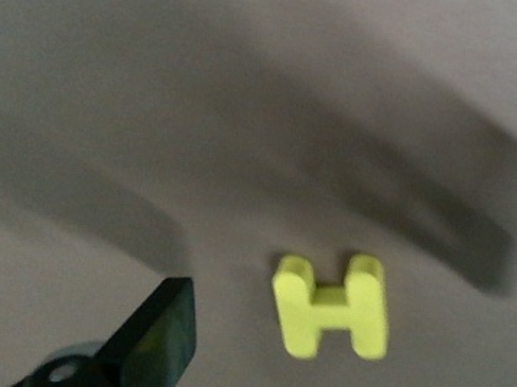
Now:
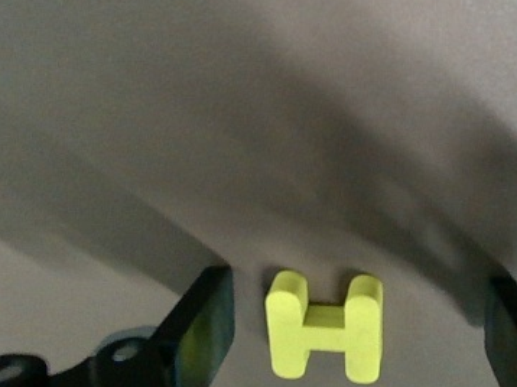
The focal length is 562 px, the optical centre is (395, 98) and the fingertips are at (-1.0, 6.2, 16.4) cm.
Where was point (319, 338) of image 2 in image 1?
[327, 317]
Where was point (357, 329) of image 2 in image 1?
[361, 307]
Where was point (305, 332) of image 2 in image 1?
[313, 312]
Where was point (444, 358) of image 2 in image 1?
[448, 332]
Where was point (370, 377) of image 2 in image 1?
[378, 353]
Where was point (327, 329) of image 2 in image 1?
[333, 308]
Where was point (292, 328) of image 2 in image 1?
[300, 308]
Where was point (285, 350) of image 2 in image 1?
[295, 329]
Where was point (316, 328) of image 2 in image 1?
[323, 307]
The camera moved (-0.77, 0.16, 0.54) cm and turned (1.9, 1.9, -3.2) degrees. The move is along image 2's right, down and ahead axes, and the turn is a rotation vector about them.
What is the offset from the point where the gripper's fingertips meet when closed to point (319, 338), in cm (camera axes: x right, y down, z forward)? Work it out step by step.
Same point in image 1: (327, 317)
Lens distortion: small
With the camera's turn undone = (327, 317) rotated by (-1.9, -1.9, 3.2) degrees = (294, 335)
Disparity in x = 294 − 319 = -25 px
Pixels from centre = 294 − 395 = -101 px
Depth = (focal length × move right − pixels from centre × move ahead) / disparity = (562 × (-0.77) − (-101) × 0.54) / (-25) = (-432.74 − (-54.54)) / (-25) = -378.2 / (-25) = 15.1 cm
Right of the camera = (x − centre x) × depth / focal length = (319 − 395) × 15.1 / 562 = -2.0 cm
Down from the camera = (y − centre y) × depth / focal length = (338 − 98) × 15.1 / 562 = 6.4 cm
From the fingertips = (right, down, depth) − fingertips = (-2.0, 6.4, 15.1) − (-1.0, 6.2, 16.4) = (-1.0, 0.2, -1.3) cm
Between the fingers? yes
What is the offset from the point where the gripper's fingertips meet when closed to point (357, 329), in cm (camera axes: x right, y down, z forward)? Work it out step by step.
Same point in image 1: (361, 307)
Lens distortion: small
With the camera's turn undone = (361, 307) rotated by (-1.9, -1.9, 3.2) degrees = (329, 326)
Disparity in x = 329 − 357 = -28 px
Pixels from centre = 329 − 395 = -66 px
Depth = (focal length × move right − pixels from centre × move ahead) / disparity = (562 × (-0.77) − (-66) × 0.54) / (-28) = (-432.74 − (-35.64)) / (-28) = -397.1 / (-28) = 14.2 cm
Right of the camera = (x − centre x) × depth / focal length = (357 − 395) × 14.2 / 562 = -1.0 cm
Down from the camera = (y − centre y) × depth / focal length = (329 − 98) × 14.2 / 562 = 5.8 cm
From the fingertips = (right, down, depth) − fingertips = (-1.0, 5.8, 14.2) − (-1.0, 6.2, 16.4) = (0.0, -0.4, -2.2) cm
Between the fingers? yes
